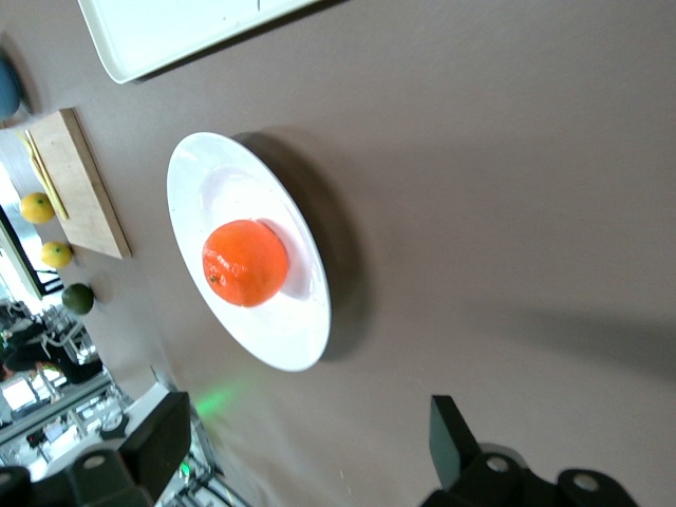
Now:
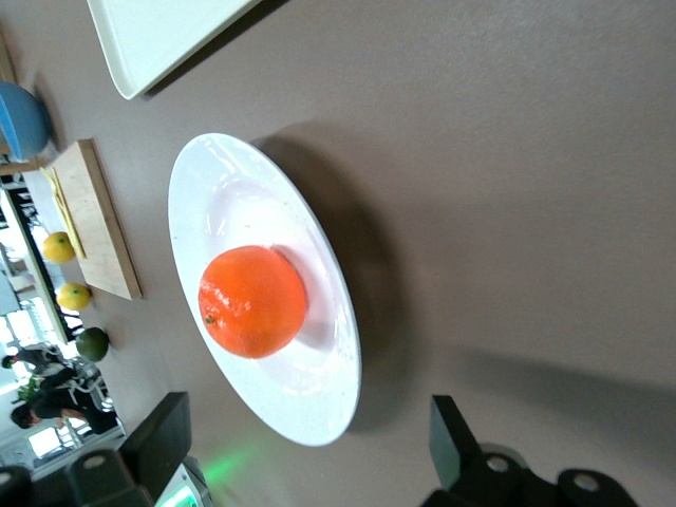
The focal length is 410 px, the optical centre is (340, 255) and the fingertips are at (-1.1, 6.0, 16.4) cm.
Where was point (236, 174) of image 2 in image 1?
[227, 163]
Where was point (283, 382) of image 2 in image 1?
[270, 325]
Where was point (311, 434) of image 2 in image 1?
[292, 363]
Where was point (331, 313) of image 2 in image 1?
[307, 272]
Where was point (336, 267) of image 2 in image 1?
[310, 239]
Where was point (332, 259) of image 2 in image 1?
[307, 233]
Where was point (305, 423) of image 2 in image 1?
[288, 354]
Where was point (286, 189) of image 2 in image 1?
[272, 182]
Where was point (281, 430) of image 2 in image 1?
[269, 361]
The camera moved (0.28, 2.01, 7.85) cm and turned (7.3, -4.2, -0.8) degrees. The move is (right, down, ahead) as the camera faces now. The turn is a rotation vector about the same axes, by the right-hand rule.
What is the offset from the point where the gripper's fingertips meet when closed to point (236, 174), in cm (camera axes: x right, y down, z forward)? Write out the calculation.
Match in image 1: (227, 163)
Lens distortion: small
Without the rotation = (227, 163) rotated by (-7.3, 4.2, 0.8) degrees = (262, 216)
Disparity in y = 216 − 174 = 42 px
Pixels from centre = 216 − 255 = -39 px
Depth = (focal length × move down − pixels from centre × move ahead) / disparity = (410 × 2.01 − (-39) × 7.85) / 42 = (824.1 − (-306.15)) / 42 = 1130.25 / 42 = 26.9 cm
Right of the camera = (x − centre x) × depth / focal length = (236 − 340) × 26.9 / 410 = -6.8 cm
Down from the camera = (y − centre y) × depth / focal length = (174 − 255) × 26.9 / 410 = -5.3 cm
From the fingertips = (right, down, depth) − fingertips = (-6.8, -5.3, 26.9) − (-1.1, 6.0, 16.4) = (-5.7, -11.3, 10.5) cm
If I closed now, would that point be between the fingertips? no
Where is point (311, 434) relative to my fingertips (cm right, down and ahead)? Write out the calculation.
Match in image 1: (292, 363)
Lens distortion: small, but the point shifts too little to triangulate reliably
Estimated depth ≈ 28.6 cm
Right of the camera = (x − centre x) × depth / focal length = (311 − 340) × 28.6 / 410 = -2.0 cm
Down from the camera = (y − centre y) × depth / focal length = (434 − 255) × 28.6 / 410 = 12.5 cm
From the fingertips = (right, down, depth) − fingertips = (-2.0, 12.5, 28.6) − (-1.1, 6.0, 16.4) = (-0.9, 6.5, 12.2) cm
If I closed now, would that point be between the fingertips? no
